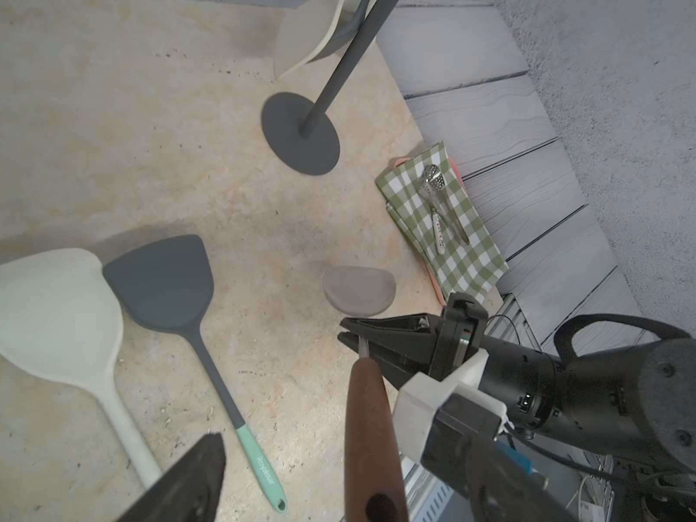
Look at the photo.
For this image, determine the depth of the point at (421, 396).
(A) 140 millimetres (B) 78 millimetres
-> (A)
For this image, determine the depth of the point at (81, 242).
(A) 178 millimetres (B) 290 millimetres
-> (B)
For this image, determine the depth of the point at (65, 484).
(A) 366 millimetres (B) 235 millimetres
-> (B)
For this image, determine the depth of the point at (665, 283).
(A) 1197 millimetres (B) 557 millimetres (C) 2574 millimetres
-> (B)
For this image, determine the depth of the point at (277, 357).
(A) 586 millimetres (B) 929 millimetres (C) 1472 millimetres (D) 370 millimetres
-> (D)
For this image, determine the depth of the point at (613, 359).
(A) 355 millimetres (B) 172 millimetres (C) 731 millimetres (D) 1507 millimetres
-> (B)
